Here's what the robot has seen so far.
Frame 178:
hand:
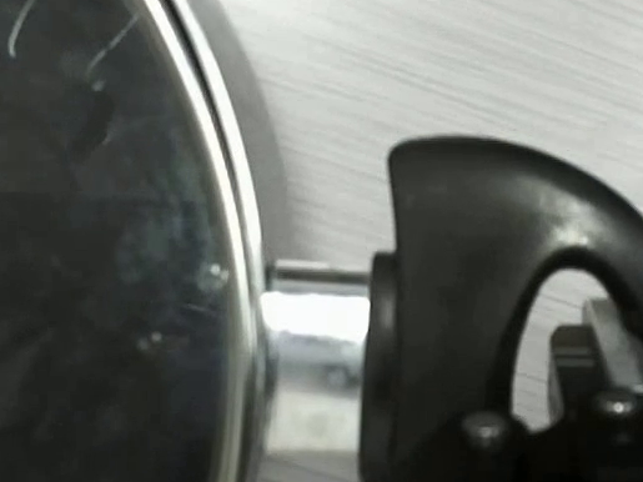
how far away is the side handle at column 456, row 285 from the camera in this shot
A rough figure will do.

153 millimeters.

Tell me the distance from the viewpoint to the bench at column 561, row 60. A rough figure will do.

256 millimeters.

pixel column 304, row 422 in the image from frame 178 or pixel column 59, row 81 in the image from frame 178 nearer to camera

Pixel column 304, row 422 in the image from frame 178.

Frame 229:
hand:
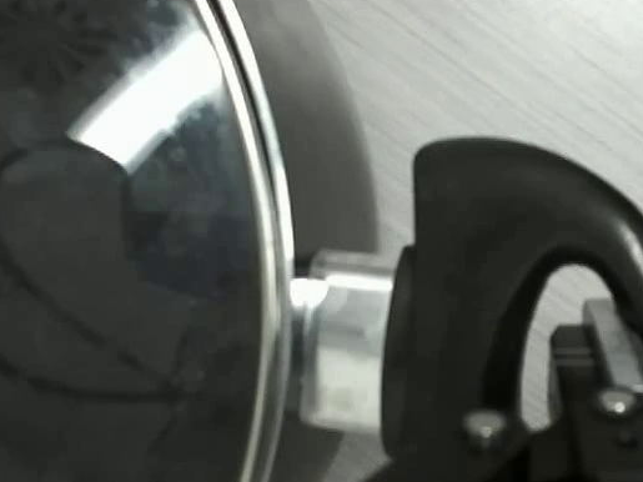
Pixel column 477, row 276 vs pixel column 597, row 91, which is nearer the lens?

Pixel column 477, row 276.

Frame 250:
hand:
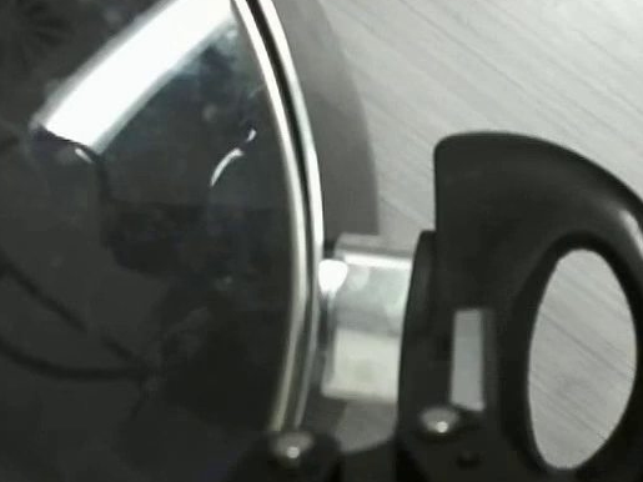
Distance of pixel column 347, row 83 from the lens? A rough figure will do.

289 millimeters.

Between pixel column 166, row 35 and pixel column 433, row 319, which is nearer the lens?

Pixel column 433, row 319.

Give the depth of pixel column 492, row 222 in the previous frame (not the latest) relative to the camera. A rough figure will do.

162 millimeters.

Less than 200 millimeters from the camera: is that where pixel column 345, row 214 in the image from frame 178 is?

No.

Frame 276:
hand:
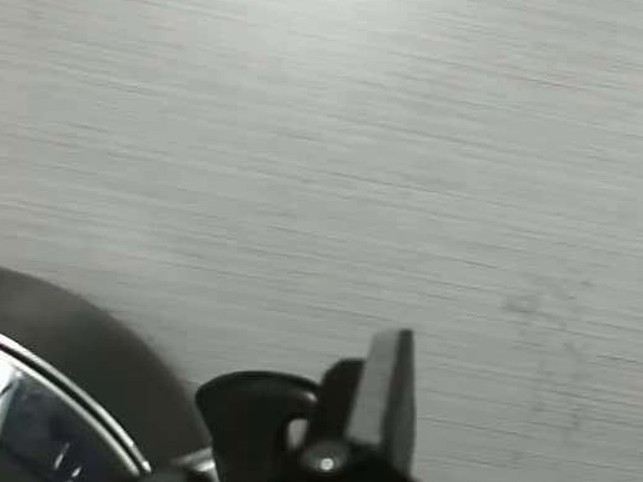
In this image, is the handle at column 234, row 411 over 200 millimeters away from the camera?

Yes.

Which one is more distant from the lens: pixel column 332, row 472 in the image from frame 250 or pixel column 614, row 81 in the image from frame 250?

Pixel column 614, row 81 in the image from frame 250.

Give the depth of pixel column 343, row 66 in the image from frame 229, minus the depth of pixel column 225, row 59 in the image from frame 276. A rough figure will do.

-114 millimeters.

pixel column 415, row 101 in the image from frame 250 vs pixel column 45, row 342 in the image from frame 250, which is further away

Pixel column 415, row 101 in the image from frame 250.

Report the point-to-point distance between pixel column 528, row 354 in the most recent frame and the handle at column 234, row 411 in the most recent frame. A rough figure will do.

155 millimeters.

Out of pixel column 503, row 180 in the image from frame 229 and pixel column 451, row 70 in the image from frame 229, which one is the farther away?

Pixel column 451, row 70 in the image from frame 229.

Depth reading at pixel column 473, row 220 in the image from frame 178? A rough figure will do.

153 millimeters.

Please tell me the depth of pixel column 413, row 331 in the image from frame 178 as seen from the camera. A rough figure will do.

154 millimeters.

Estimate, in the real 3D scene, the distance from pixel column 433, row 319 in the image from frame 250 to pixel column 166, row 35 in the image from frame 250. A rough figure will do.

81 millimeters.

